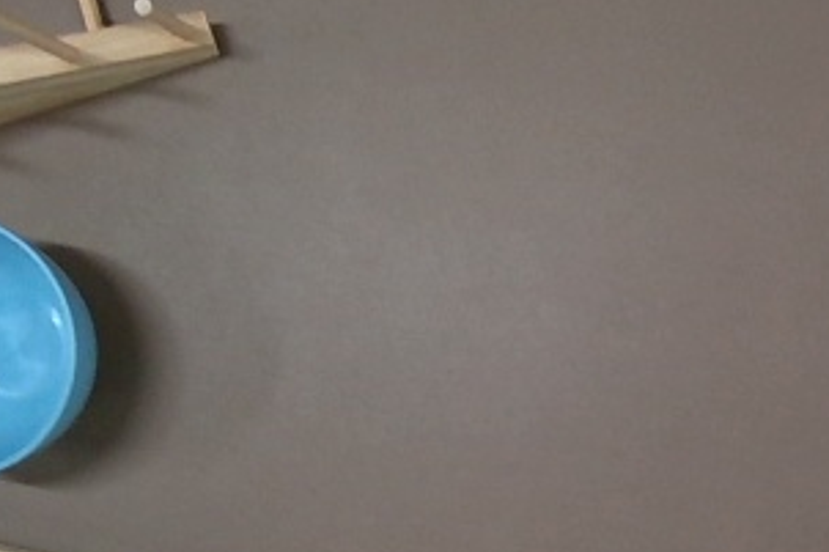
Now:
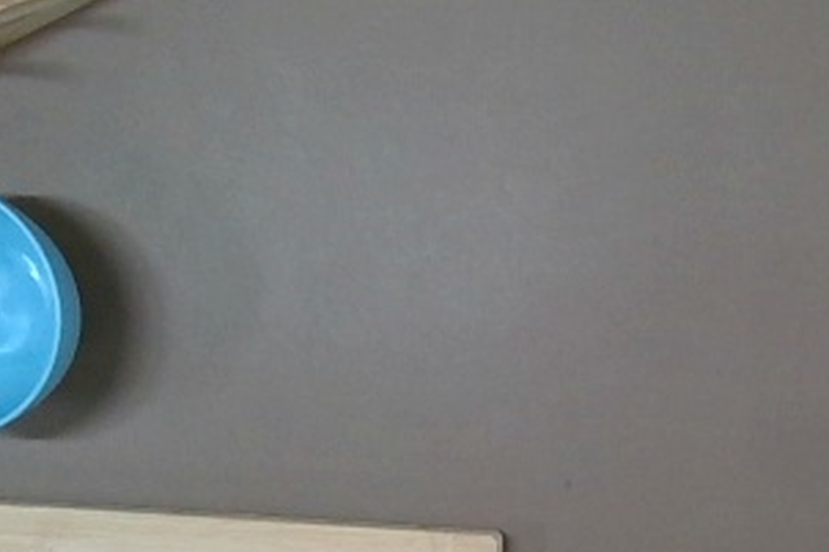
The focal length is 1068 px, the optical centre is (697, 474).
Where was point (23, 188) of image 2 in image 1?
[64, 237]
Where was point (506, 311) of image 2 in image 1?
[518, 435]
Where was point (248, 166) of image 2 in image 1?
[288, 252]
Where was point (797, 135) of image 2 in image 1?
out of view
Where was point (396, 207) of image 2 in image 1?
[427, 315]
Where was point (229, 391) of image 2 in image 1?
[227, 469]
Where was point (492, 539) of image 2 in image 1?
out of view
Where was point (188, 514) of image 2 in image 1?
out of view
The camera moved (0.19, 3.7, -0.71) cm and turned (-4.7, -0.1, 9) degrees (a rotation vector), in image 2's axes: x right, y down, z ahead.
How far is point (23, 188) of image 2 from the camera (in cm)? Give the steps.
In image 1: (64, 237)
Lens distortion: too large to triangulate
Depth by eye ~ 58.7 cm
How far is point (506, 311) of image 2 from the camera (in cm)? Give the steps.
In image 1: (518, 435)
Lens distortion: small
With the camera's turn undone = (518, 435) rotated by (4.7, 0.1, -9) degrees = (508, 376)
Parallax in y = 376 - 311 = 65 px
Pixels from centre = 376 - 474 = -98 px
Depth = (focal length * move down - pixels from centre * move ahead) / parallax = (1068 * 3.7 - (-98) * (-0.71)) / 65 = (3951.6 - 69.58) / 65 = 3882.02 / 65 = 59.7 cm
